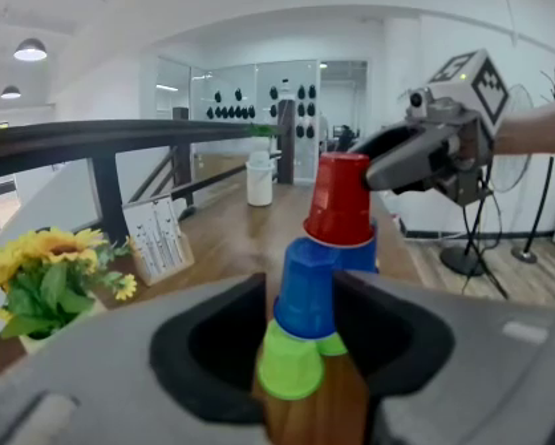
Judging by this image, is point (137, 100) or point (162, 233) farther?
point (137, 100)

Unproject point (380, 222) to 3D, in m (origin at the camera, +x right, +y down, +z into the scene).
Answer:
(0.300, 0.009, 0.549)

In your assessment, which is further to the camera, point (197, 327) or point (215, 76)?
point (215, 76)

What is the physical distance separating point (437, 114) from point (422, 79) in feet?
6.097

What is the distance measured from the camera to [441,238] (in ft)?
5.480

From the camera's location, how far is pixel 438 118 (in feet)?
0.480

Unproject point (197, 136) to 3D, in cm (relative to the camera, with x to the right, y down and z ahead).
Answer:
(-28.5, -28.8, 62.5)

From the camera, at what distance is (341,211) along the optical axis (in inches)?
6.52

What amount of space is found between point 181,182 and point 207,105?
2.406 metres

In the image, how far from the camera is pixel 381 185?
6.17 inches

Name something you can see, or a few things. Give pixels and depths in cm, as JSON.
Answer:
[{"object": "green cup", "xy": [290, 359], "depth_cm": 17.0}]

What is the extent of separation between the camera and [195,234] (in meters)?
0.502

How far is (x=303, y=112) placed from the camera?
10.536 ft

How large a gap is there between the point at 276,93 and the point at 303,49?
0.945 m

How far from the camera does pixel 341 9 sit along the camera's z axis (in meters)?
1.089

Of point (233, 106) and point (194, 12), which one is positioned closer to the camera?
point (194, 12)

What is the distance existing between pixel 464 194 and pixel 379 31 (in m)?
3.825

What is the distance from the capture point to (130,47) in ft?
5.870
